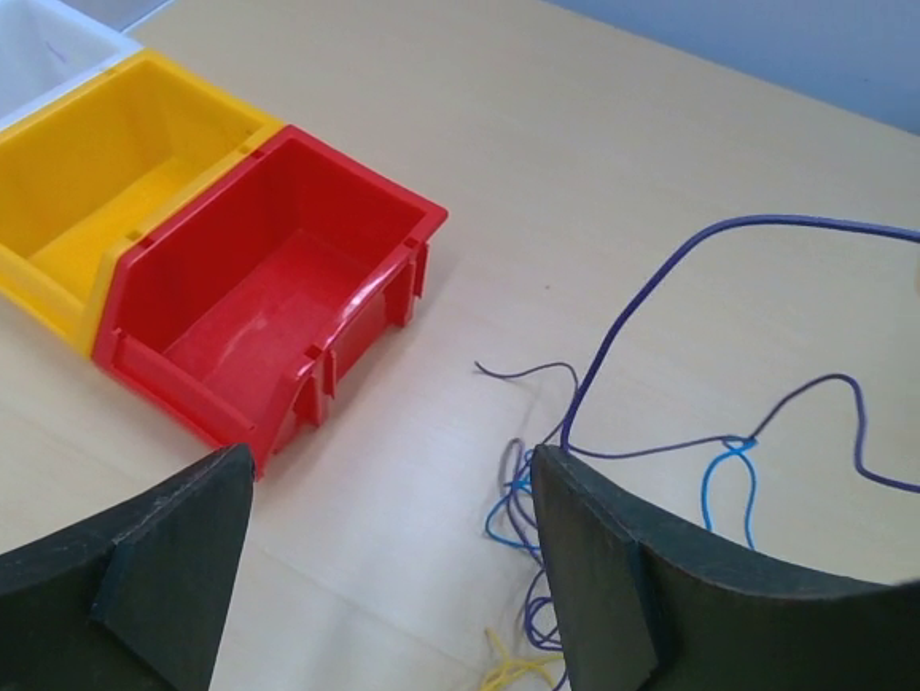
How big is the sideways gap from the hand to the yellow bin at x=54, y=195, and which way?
left 22.4 cm
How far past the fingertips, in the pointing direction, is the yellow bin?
about 26.4 cm
